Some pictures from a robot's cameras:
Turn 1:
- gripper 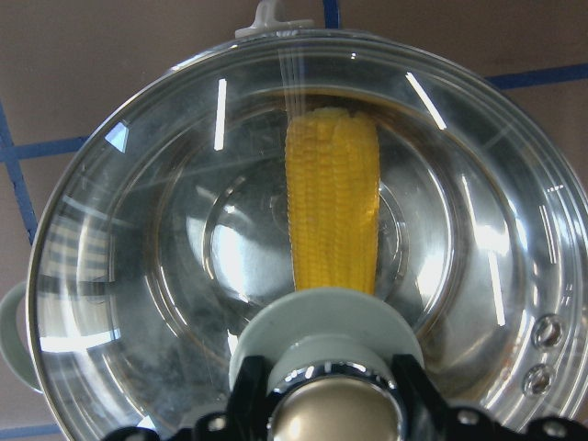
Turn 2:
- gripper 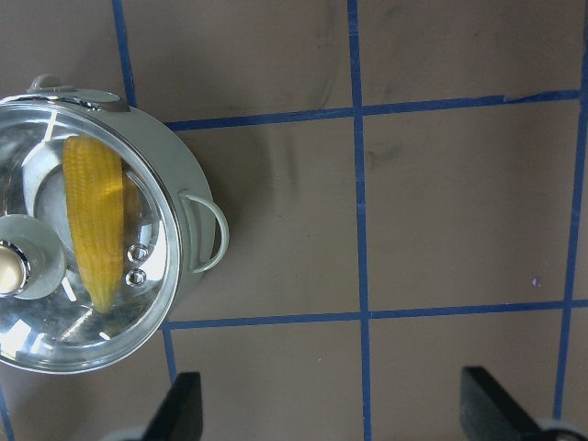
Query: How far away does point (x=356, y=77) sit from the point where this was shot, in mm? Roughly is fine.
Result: 445 mm
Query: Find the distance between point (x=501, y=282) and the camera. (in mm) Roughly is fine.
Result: 494 mm
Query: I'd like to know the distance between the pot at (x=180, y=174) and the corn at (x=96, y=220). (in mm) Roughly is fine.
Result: 94 mm
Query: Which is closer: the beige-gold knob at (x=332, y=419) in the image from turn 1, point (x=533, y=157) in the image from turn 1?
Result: the beige-gold knob at (x=332, y=419) in the image from turn 1
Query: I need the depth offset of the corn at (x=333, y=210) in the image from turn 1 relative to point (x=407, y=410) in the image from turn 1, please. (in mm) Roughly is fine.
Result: 83 mm
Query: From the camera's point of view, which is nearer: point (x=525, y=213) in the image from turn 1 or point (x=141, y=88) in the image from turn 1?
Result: point (x=525, y=213) in the image from turn 1
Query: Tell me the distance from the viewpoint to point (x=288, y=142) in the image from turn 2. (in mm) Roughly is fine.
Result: 465 mm
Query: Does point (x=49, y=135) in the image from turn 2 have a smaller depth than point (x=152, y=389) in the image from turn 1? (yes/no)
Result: no
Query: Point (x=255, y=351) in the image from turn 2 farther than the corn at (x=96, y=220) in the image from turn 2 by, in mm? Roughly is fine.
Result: 131 mm
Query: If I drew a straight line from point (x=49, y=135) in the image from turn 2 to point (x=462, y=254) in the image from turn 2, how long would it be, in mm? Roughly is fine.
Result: 441 mm
